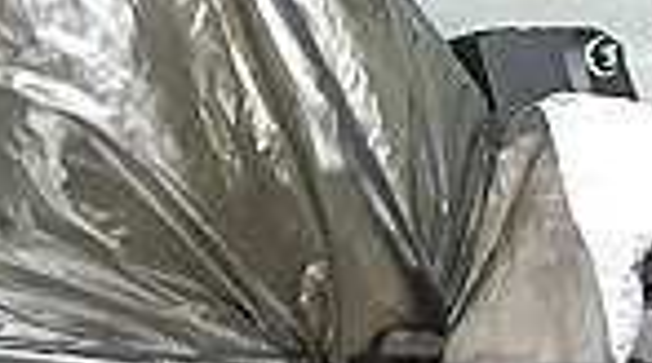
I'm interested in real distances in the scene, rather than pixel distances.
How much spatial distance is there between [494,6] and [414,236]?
0.93 meters

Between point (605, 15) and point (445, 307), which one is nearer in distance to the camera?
point (445, 307)

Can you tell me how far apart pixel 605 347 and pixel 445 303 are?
0.05m

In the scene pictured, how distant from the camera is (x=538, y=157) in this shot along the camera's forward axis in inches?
6.02

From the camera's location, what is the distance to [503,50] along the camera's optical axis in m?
0.54

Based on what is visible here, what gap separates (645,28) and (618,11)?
8.6 centimetres

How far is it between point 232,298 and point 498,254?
0.297 feet

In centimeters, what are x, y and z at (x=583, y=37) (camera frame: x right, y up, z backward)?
(35.5, 19.9, -57.0)

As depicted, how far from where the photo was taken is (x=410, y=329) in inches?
5.60

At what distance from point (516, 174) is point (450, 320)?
0.06 m

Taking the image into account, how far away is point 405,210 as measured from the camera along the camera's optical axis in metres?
0.13

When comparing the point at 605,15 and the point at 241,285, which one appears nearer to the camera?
the point at 241,285

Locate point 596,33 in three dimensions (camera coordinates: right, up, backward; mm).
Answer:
(373, 205, -571)

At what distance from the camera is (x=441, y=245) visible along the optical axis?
13.6cm

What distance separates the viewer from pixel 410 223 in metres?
0.13

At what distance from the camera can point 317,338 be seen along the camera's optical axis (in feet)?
0.45

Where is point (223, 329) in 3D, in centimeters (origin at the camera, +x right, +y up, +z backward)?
(-3.6, -5.2, -13.9)

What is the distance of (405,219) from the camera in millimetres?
132

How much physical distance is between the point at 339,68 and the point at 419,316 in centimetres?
9.0

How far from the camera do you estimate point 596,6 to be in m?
0.98
